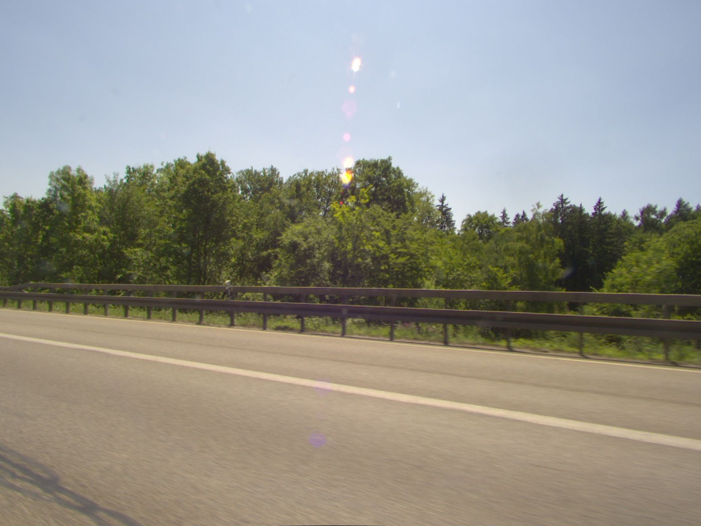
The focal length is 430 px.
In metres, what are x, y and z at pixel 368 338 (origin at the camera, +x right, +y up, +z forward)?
(0.44, -1.80, 10.72)

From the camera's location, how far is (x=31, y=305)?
2037 cm

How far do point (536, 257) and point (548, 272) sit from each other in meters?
1.42

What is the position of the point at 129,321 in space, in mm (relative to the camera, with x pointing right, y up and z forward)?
(-7072, -1807, 13437)

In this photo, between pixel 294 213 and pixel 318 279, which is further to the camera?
pixel 294 213

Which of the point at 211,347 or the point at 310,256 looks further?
the point at 310,256

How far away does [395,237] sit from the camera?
72.9 ft

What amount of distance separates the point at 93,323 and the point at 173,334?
4108 mm

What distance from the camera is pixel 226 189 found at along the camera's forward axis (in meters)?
23.3

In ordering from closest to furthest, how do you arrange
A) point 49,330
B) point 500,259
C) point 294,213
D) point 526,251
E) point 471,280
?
point 49,330
point 294,213
point 526,251
point 500,259
point 471,280

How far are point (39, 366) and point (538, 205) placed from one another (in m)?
33.4

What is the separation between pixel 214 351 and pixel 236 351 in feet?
1.44

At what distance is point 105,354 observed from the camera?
7.86 meters

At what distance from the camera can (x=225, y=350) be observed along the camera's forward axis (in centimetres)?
836

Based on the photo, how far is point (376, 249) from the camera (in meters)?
19.7

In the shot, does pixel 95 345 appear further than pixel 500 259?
No

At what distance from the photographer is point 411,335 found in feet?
36.4

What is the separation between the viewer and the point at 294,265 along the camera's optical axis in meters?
19.5

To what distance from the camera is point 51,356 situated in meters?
7.70

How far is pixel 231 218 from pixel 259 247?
9.02 feet

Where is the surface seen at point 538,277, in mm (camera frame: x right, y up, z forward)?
(14730, -1097, 34463)

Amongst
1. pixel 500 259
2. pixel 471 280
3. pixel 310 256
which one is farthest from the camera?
pixel 471 280

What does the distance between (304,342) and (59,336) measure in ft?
19.7
